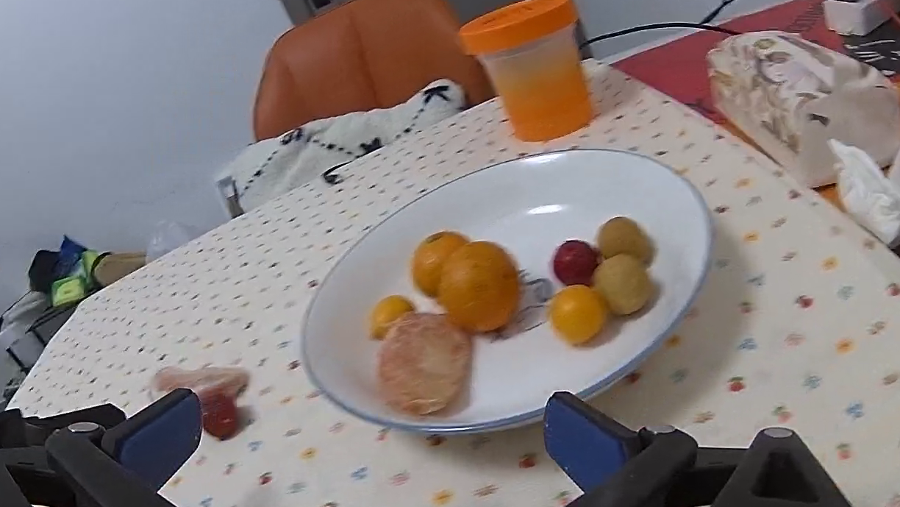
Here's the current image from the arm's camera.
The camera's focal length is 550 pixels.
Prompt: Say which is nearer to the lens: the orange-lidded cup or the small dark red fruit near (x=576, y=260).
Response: The small dark red fruit

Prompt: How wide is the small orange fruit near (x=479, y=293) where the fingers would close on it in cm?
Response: 3.9 cm

